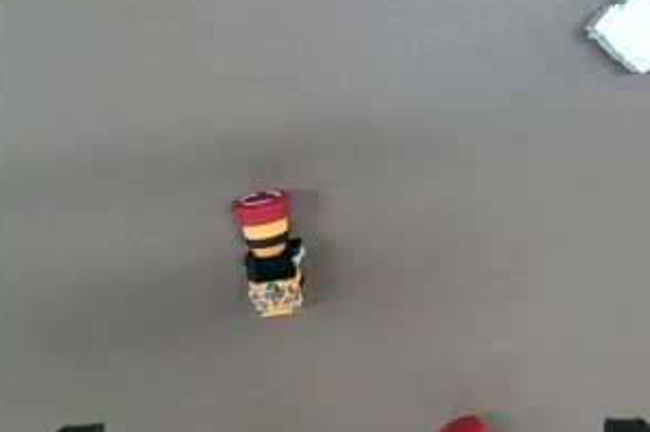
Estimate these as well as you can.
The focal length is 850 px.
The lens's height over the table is 21.8 inches.
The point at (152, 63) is 0.0 inches above the table.
